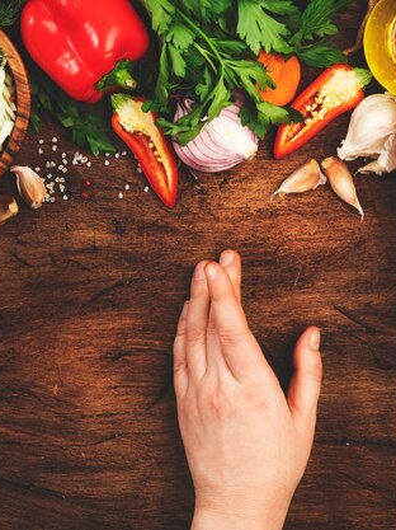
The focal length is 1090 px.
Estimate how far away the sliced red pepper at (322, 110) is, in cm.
80.2
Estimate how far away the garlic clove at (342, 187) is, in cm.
81.2
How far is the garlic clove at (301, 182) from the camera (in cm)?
81.2
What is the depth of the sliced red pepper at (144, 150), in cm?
80.4
